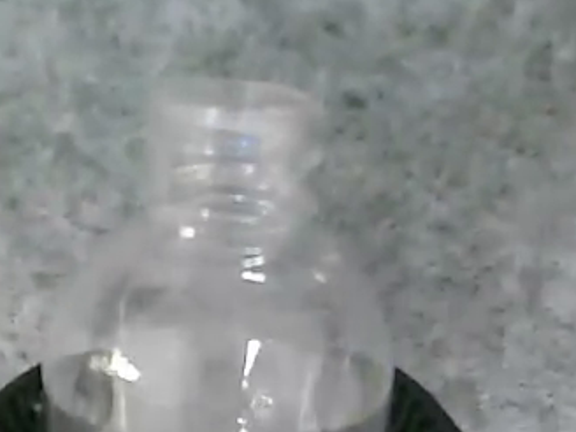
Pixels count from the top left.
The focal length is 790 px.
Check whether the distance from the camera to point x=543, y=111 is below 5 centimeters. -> No.
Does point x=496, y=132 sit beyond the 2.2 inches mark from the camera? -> Yes.
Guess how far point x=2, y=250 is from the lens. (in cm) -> 11.9 centimeters.
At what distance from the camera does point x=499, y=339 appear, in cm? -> 12.5 centimeters.
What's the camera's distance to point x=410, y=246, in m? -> 0.119 meters.
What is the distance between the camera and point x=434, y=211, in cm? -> 11.7 centimeters.
